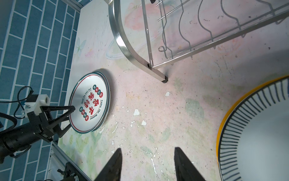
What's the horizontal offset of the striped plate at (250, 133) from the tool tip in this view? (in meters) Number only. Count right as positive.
+0.144

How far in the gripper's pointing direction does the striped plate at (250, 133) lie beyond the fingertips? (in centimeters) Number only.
4.1

